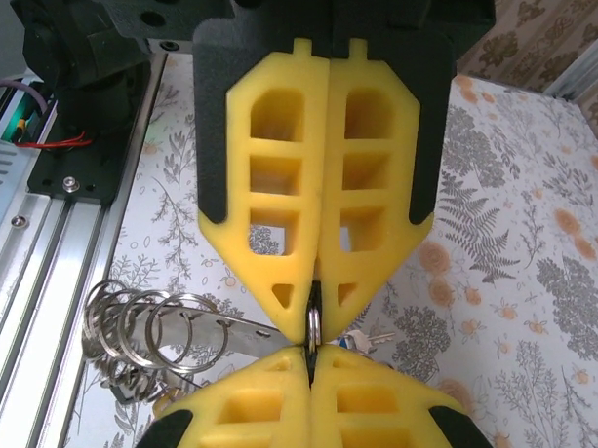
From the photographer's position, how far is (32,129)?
0.375 m

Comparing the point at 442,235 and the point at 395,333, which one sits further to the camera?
the point at 442,235

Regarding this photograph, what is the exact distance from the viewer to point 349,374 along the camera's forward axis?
0.074 m

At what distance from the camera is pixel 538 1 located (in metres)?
0.607

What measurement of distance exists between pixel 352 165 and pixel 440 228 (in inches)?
15.46

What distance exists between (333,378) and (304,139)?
0.047 m

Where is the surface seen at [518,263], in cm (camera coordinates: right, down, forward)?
(26.2, 4.7, 44.8)

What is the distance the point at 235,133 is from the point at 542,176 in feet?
1.978

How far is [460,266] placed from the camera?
0.423 meters

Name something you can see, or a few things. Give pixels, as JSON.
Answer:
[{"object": "keyring", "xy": [312, 323]}, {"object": "flat metal strip", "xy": [223, 329]}]

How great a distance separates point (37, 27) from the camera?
27.0 cm

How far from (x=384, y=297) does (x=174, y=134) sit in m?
0.280

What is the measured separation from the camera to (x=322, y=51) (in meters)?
0.074

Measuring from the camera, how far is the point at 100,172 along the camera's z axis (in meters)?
0.355

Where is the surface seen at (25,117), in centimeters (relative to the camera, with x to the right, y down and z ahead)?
(-27.3, -10.7, 37.9)

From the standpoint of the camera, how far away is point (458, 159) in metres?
0.516

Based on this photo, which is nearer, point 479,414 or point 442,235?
point 479,414

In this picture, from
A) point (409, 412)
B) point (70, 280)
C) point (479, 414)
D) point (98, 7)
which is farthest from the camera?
point (479, 414)
